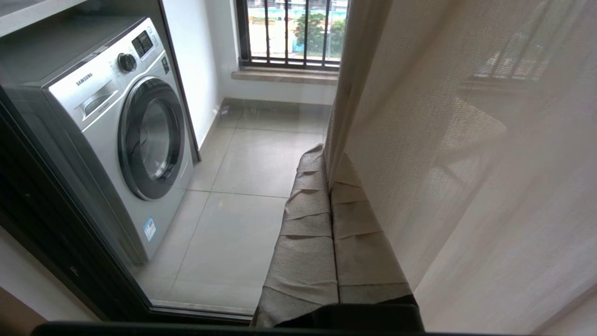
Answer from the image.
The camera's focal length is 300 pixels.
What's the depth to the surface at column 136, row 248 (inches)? about 45.0 in
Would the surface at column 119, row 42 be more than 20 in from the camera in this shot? yes
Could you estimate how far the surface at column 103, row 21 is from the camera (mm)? about 1050 mm
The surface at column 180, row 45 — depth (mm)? about 1408 mm
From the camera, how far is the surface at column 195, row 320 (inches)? about 40.9 in
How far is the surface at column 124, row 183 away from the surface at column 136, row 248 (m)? about 0.296 m
